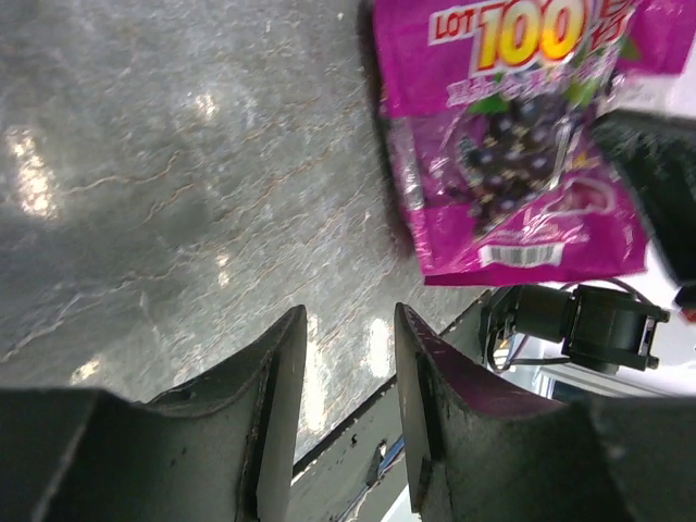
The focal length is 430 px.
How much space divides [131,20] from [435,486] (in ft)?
0.46

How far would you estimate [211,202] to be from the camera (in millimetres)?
151

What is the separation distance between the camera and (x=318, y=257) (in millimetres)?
207

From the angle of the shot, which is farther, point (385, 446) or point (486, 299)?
point (486, 299)

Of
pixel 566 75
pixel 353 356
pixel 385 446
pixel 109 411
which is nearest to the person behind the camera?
pixel 109 411

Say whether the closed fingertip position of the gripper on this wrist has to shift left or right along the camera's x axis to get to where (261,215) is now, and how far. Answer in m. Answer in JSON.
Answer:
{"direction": "left", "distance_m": 0.036}

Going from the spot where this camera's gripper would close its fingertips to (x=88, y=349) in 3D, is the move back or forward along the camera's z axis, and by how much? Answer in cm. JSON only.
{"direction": "back", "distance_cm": 2.3}

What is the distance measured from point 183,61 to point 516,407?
13.4 cm

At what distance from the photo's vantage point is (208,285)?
157mm

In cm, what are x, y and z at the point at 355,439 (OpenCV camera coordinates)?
(0.1, 11.4, 27.3)

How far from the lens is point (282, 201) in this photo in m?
0.18

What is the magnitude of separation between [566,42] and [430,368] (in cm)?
15.2

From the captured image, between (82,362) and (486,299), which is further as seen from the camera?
(486,299)

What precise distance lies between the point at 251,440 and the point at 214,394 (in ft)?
0.04

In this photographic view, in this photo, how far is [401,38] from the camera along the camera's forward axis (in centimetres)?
18.6

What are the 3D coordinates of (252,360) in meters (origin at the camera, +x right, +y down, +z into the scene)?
(-0.023, 0.022, 0.096)

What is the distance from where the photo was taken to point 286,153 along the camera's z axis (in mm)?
176

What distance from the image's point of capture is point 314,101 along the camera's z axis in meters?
0.18

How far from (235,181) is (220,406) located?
0.11 m

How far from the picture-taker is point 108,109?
0.12 metres

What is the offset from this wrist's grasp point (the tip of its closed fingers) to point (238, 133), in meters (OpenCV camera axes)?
(-0.040, -0.066, 0.006)

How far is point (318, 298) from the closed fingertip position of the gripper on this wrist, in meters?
0.07

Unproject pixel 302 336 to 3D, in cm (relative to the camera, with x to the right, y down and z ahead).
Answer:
(-1.6, 2.4, 13.8)

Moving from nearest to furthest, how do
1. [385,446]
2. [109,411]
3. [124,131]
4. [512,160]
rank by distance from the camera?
[109,411] < [124,131] < [512,160] < [385,446]

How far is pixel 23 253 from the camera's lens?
108 mm

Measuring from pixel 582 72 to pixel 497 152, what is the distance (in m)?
0.05

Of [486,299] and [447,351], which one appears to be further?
[486,299]
